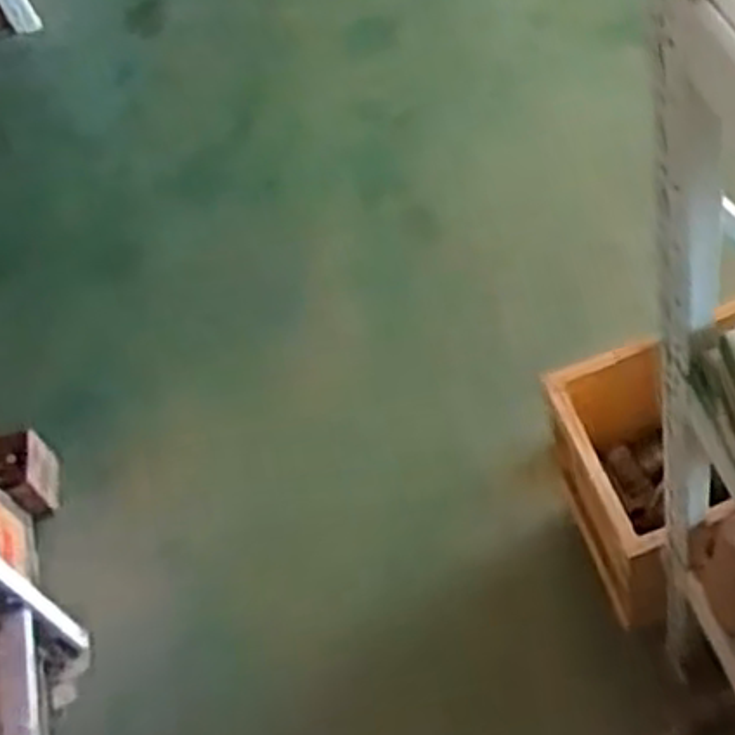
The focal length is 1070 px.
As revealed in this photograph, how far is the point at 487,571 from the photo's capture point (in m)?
1.568

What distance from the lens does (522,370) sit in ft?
5.625

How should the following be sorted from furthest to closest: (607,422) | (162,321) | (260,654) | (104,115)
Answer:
(104,115) > (162,321) > (260,654) > (607,422)

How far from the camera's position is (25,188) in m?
2.042

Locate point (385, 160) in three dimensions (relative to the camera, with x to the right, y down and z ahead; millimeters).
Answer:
(34, -395, 2034)

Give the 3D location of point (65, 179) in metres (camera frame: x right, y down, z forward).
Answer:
(-0.541, -0.349, 2.036)

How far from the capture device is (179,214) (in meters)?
2.019

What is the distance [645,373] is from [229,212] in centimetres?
97.6

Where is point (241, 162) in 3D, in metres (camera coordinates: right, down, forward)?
(-0.236, -0.394, 2.070)

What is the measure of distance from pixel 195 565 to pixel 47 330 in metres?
0.509

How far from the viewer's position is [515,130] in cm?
198.1

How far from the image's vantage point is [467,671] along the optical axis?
1.512 meters

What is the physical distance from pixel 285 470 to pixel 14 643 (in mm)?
446

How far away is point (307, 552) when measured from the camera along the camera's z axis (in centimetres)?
165.9

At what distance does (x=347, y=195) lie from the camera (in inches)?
78.91

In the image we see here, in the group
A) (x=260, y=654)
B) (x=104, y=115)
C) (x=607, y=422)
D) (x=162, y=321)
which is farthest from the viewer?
(x=104, y=115)

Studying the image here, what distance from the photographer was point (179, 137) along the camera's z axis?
6.835 ft

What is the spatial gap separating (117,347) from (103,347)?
21 mm

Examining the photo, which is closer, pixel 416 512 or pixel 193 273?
pixel 416 512

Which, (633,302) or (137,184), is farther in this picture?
(137,184)

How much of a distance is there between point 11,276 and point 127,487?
462 millimetres

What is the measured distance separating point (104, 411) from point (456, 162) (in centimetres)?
74.1

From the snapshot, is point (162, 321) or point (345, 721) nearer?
point (345, 721)
